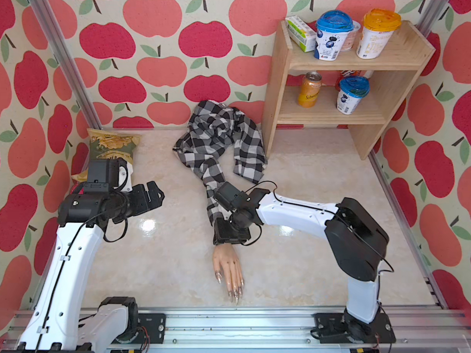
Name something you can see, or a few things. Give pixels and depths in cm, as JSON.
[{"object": "green chips bag", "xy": [103, 144], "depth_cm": 106.8}, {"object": "green white carton box", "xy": [302, 34], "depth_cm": 83.4}, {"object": "small white pink cup", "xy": [347, 43], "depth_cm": 83.4}, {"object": "wooden two-tier shelf", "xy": [346, 89], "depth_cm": 91.8}, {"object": "orange soda can", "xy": [309, 91], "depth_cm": 94.2}]
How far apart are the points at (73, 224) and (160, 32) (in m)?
0.713
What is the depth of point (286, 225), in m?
0.613
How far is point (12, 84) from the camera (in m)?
0.747
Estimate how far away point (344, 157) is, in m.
1.149
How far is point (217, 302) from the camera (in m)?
0.803
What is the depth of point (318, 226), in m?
0.526
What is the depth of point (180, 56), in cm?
101.9
